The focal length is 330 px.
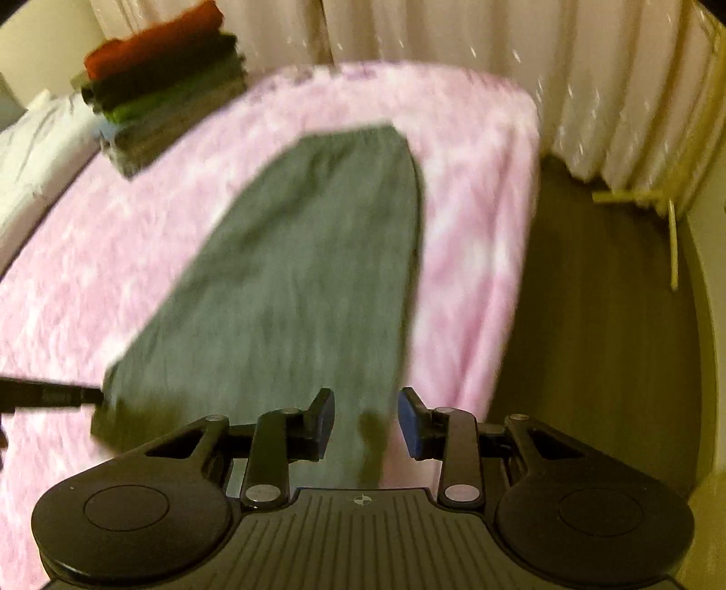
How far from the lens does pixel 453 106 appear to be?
0.394 metres

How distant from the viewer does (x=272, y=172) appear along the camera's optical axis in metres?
0.333

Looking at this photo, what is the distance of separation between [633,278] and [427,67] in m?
0.868

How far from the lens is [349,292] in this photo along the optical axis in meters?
0.242

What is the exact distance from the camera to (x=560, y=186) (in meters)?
1.032

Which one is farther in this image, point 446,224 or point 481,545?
point 446,224

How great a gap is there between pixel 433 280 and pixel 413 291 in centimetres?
1.9

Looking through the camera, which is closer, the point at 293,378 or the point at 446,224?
the point at 293,378

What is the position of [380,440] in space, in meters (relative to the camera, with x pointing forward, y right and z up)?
(0.201, 0.012, -0.081)

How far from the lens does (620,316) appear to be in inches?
29.92

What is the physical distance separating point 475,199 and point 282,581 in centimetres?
31.3

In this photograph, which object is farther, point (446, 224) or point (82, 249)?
point (82, 249)

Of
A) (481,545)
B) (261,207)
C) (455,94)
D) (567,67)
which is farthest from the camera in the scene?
(567,67)

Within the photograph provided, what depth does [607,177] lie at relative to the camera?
3.100 feet

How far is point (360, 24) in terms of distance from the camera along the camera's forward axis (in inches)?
33.61

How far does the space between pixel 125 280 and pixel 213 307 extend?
185mm

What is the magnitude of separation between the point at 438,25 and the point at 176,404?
1.177 metres

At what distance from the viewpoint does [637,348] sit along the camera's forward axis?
0.704m

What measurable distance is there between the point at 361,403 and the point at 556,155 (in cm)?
127.8

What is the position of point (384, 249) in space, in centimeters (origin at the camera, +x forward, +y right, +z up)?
(26.2, 1.8, 4.7)

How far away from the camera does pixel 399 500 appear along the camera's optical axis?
0.183ft

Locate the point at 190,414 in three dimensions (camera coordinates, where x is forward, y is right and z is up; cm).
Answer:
(22.5, -12.8, -7.8)

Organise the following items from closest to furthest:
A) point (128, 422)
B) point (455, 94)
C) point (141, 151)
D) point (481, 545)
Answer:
point (481, 545) → point (128, 422) → point (455, 94) → point (141, 151)
